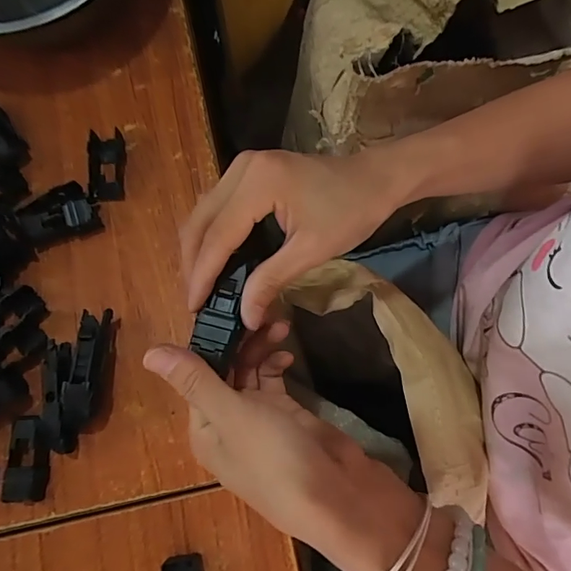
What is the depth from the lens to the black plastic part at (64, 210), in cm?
33.3
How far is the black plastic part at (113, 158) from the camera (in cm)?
34.3
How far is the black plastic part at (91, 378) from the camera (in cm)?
29.6
